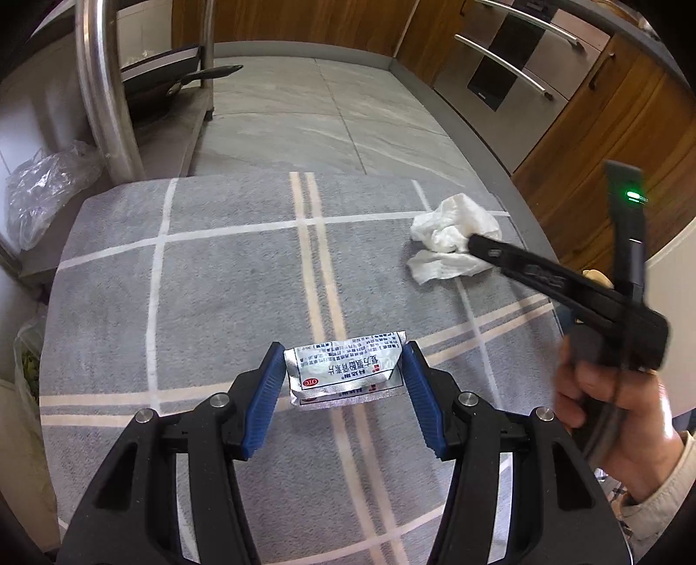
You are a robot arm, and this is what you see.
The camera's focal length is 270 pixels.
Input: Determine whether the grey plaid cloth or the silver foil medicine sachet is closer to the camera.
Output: The silver foil medicine sachet
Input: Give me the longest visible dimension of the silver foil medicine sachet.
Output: About 0.049m
